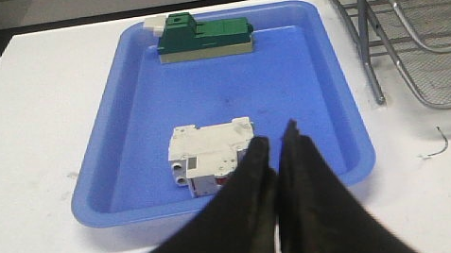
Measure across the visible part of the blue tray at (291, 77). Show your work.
Physical size ≈ 25.6 cm
Edges: (93, 130), (346, 86)
Size in pixels = √((346 - 93)² + (130 - 86)²) = 257 px
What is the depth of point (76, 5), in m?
0.689
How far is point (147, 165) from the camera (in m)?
0.450
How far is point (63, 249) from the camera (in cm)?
38.7
